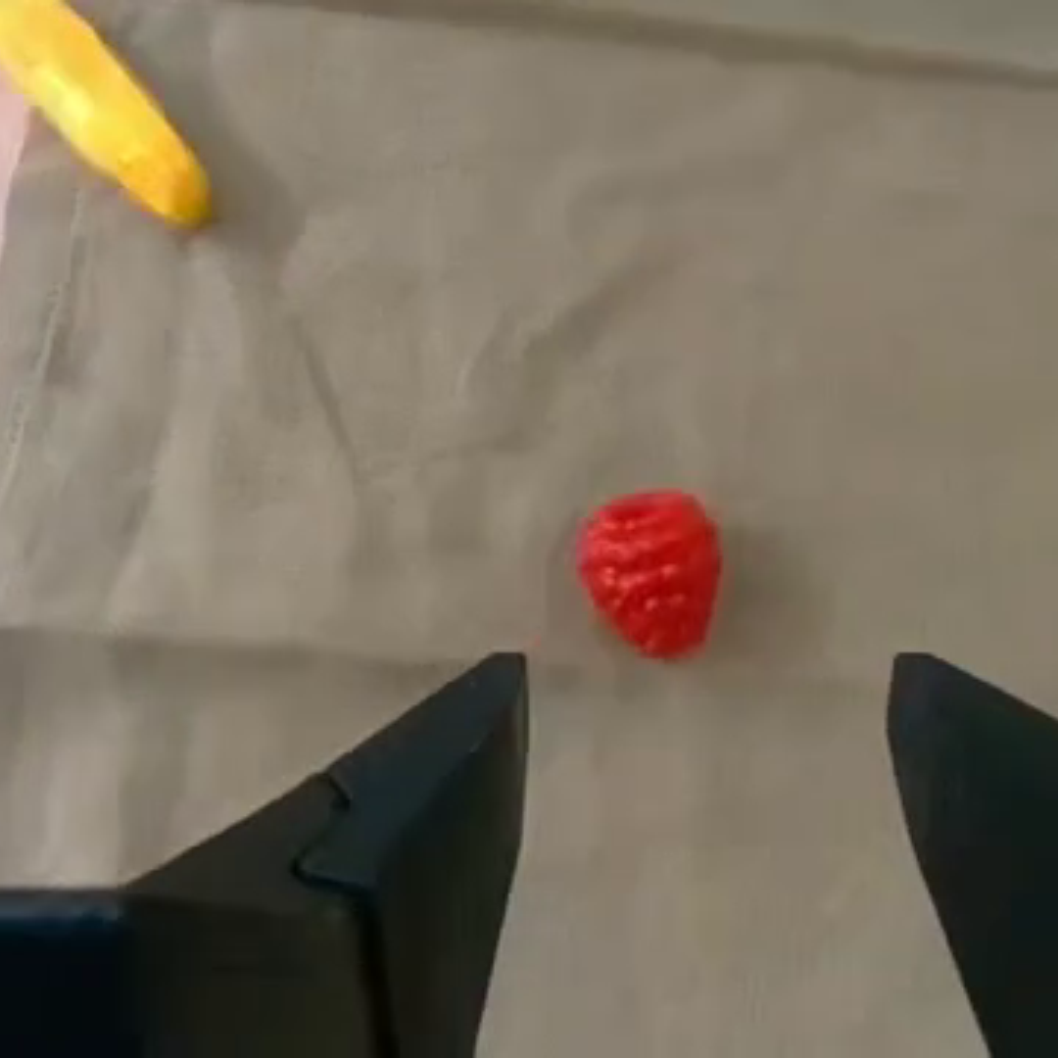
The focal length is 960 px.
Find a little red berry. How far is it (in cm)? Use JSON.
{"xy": [656, 574], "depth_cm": 14.8}
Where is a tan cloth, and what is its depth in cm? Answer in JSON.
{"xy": [930, 351], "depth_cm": 17.3}
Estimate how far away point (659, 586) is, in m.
0.148
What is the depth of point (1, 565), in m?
0.151
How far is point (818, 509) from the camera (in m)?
0.166
